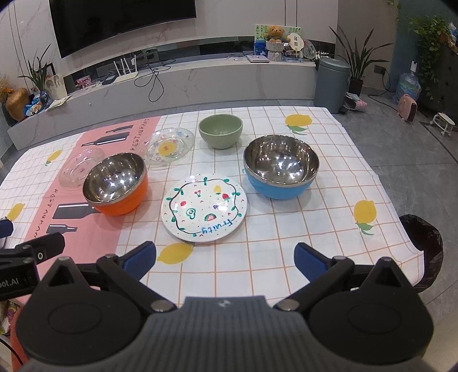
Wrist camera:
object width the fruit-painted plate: 14.7cm.
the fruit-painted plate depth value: 36.3cm.
